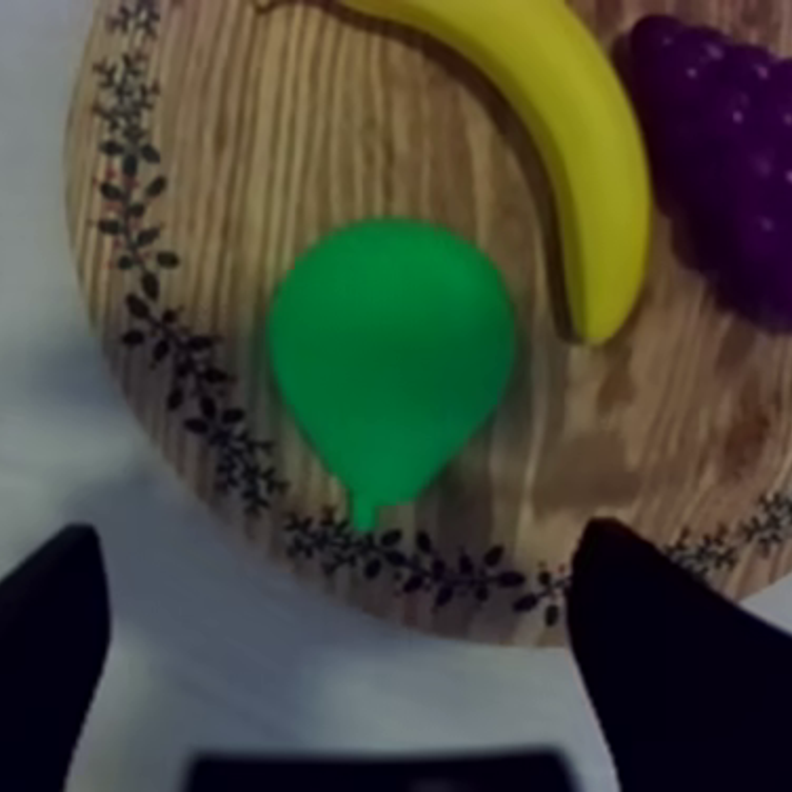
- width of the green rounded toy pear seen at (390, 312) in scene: 0.07 metres
